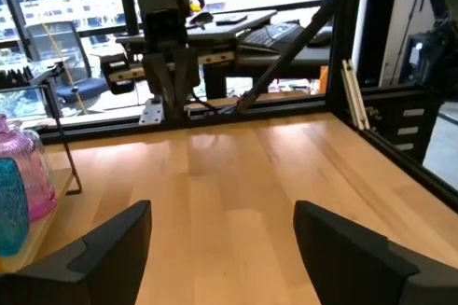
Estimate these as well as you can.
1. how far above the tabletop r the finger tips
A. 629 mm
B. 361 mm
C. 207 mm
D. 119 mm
C.
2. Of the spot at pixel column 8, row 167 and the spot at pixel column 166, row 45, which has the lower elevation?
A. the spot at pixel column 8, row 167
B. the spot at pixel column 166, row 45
A.
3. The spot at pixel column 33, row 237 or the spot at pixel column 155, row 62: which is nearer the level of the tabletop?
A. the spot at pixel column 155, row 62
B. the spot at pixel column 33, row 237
B.
